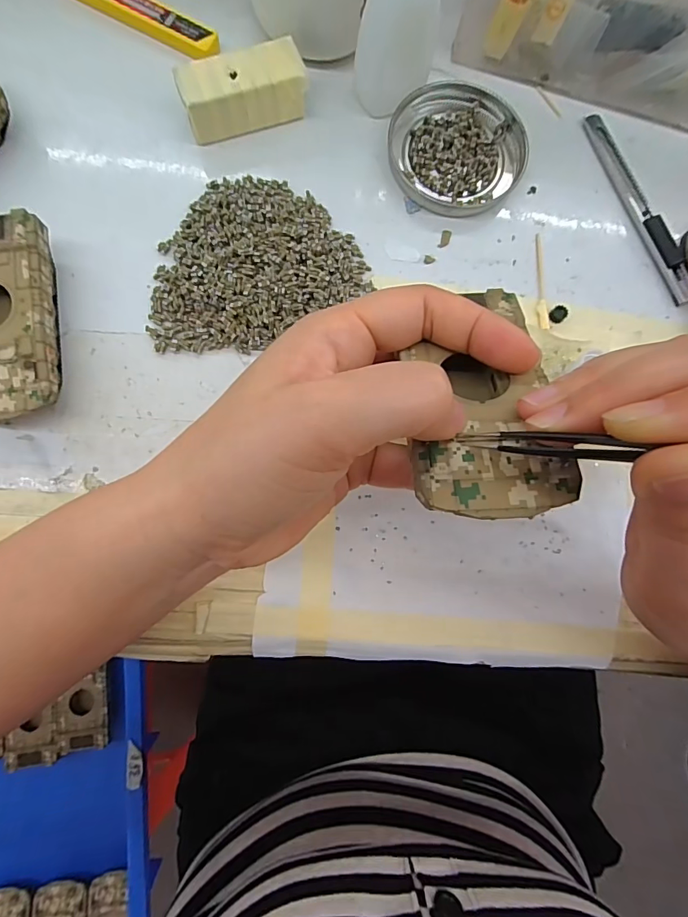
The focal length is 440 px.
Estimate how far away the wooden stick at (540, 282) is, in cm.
25.1
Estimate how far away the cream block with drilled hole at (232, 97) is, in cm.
23.9
